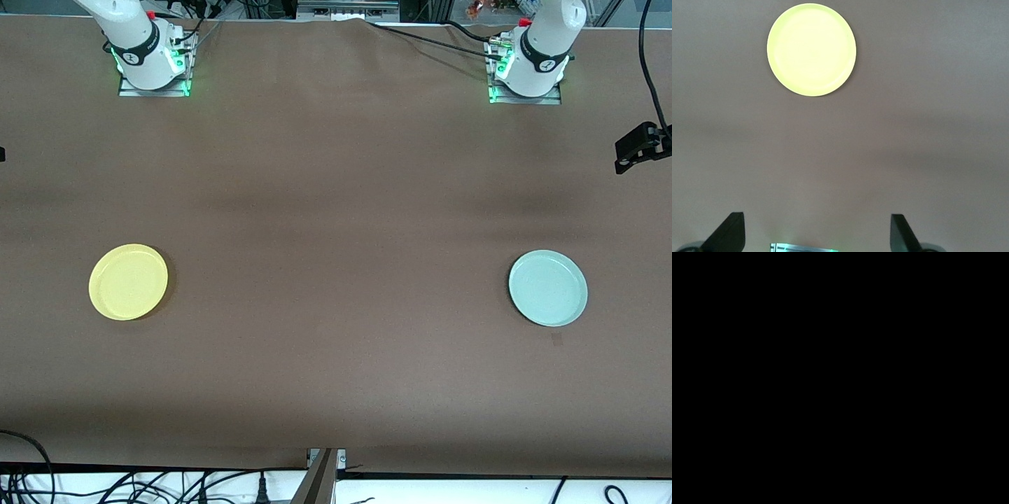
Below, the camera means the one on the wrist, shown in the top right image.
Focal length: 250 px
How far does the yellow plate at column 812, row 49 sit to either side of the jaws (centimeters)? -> For the yellow plate at column 812, row 49: 3.7 cm to the left.
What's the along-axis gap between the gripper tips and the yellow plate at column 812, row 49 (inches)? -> The yellow plate at column 812, row 49: 15.1 in.
